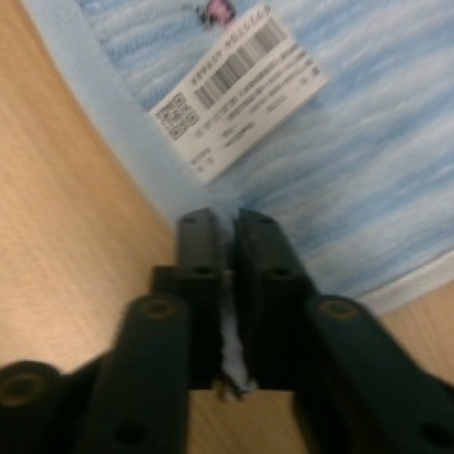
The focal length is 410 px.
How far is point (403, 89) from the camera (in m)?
0.124
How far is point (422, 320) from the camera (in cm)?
12.2
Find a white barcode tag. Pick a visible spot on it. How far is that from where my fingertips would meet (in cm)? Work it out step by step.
Where the fingertips would meet: at (215, 250), depth ≈ 11.2 cm
White barcode tag: at (237, 89), depth ≈ 12.1 cm
Ahead = object depth - fingertip depth = 12.1 - 11.2 = 0.9 cm
Right of the fingertips ≈ 0.7 cm
Down from the fingertips ≈ -4.7 cm
Straight-line distance = √(ahead² + right² + down²) = √(0.9² + 0.7² + (-4.7)²) = 4.8 cm
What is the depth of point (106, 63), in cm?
12.2
